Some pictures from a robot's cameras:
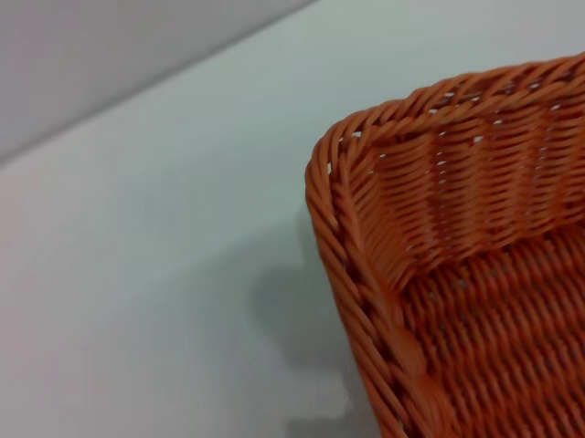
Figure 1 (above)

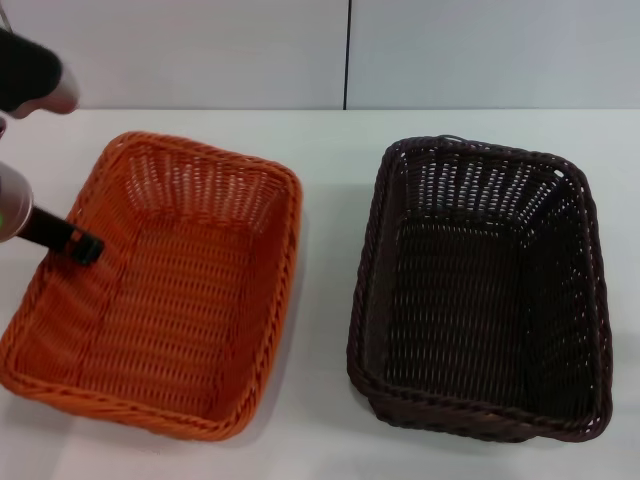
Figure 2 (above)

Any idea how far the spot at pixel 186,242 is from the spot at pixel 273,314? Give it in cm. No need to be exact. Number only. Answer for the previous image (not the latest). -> 8
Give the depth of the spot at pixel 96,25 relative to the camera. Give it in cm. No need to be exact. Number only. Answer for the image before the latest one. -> 40
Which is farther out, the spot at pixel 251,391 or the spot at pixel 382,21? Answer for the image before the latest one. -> spot at pixel 382,21
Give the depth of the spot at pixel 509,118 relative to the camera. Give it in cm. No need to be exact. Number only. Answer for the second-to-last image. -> 28
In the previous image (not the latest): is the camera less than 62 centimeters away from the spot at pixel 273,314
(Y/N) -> Y
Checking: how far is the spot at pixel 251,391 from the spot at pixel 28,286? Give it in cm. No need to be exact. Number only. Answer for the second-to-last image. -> 18
